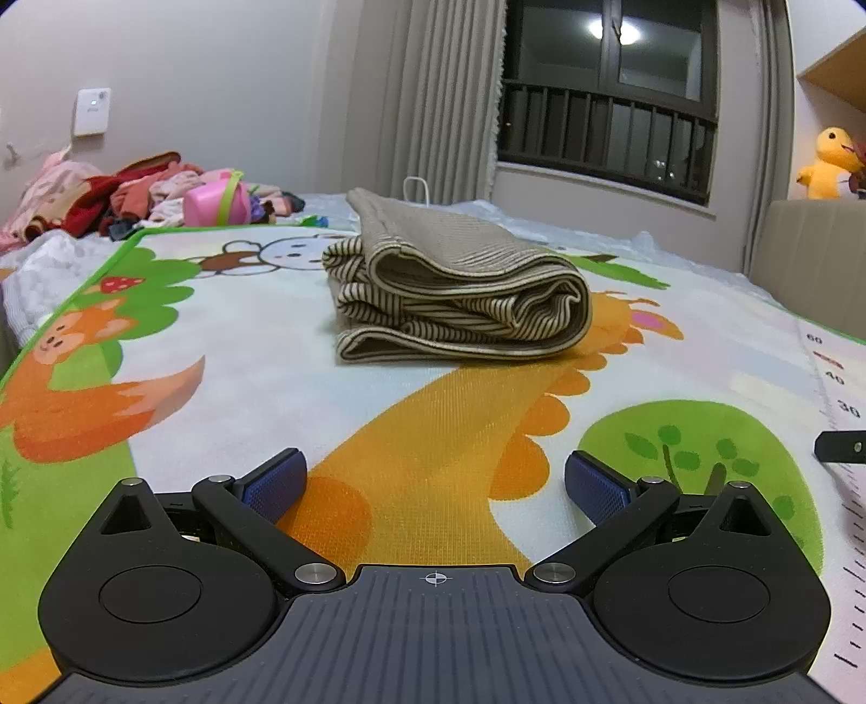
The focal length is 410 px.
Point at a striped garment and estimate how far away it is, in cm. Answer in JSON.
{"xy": [425, 282], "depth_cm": 22.3}
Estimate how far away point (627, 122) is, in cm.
177.8
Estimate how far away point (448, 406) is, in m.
0.188
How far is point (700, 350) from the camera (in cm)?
29.4
